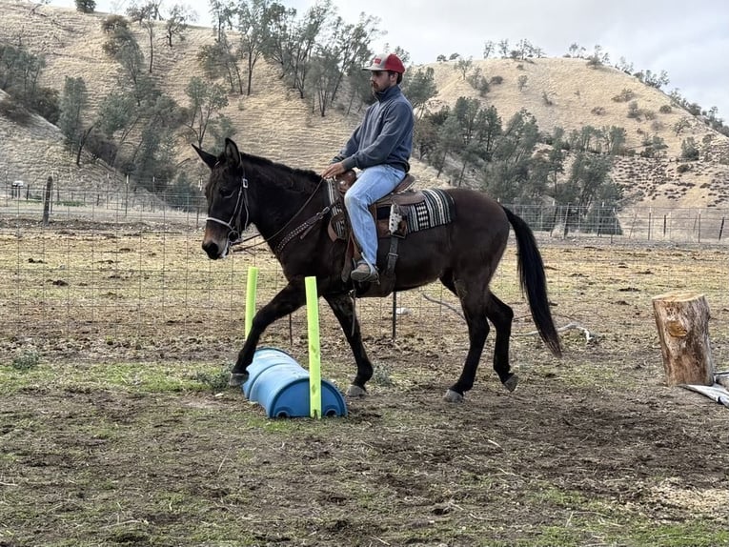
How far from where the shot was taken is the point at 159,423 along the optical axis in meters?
5.64

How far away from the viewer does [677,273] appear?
67.2ft

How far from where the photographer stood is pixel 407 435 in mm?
5586

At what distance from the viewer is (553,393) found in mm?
7307

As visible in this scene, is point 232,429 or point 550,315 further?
point 550,315

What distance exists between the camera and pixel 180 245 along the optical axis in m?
22.6

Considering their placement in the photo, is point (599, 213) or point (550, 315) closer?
point (550, 315)

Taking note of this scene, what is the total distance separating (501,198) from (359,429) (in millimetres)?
48841

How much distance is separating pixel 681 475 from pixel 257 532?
9.36 feet

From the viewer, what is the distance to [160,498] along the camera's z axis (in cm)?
412

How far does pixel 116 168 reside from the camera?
58.9 m

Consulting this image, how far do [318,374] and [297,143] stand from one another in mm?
63308

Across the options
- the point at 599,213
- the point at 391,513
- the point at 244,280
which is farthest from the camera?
the point at 599,213

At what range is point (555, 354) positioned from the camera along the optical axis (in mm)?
7405

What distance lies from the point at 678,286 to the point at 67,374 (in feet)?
47.4

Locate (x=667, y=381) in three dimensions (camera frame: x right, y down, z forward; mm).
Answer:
(3183, 1136, 7713)

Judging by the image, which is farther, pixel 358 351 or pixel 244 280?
pixel 244 280

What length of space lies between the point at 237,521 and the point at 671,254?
27326 mm

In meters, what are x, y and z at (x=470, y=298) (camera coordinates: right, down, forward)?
(0.98, 0.23, 6.81)

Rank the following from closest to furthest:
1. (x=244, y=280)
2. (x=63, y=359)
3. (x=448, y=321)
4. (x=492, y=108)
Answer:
(x=63, y=359), (x=448, y=321), (x=244, y=280), (x=492, y=108)

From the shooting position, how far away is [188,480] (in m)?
4.43

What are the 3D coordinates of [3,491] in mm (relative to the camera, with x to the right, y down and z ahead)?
(-2047, 1234, 4165)

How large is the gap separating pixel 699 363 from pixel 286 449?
15.4 feet
